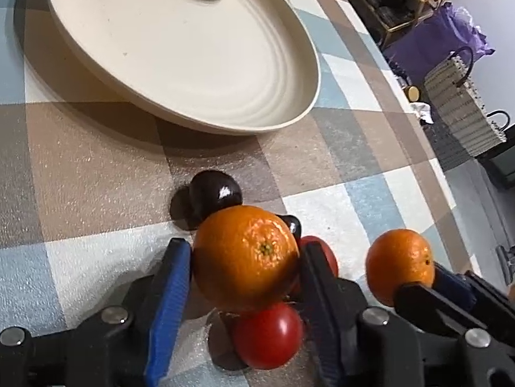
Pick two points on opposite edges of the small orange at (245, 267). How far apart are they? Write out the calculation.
Real size ≈ 4.0 cm
Edges: (245, 205), (245, 312)
Size in the image = 312 − 205 = 107 px
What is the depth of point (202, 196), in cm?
14.6
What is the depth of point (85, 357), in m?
0.061
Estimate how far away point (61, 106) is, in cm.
14.5
